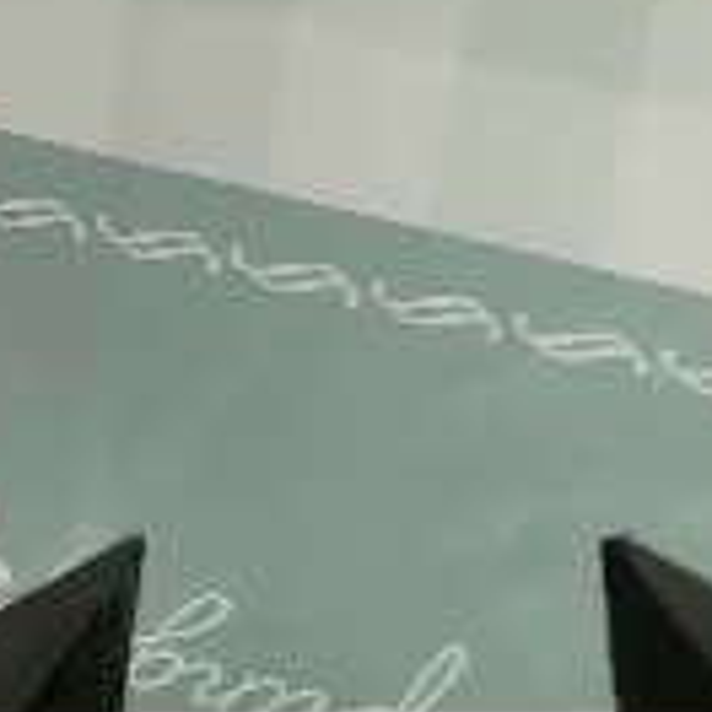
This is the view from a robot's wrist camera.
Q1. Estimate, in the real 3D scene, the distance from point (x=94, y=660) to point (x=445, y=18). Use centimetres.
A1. 17.0 cm

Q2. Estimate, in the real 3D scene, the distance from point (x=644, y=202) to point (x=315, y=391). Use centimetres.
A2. 9.5 cm

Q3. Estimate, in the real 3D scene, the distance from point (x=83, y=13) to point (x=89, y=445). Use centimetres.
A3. 11.3 cm

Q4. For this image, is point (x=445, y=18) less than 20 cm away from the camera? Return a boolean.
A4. False

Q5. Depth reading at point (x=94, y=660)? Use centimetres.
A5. 16.9 cm

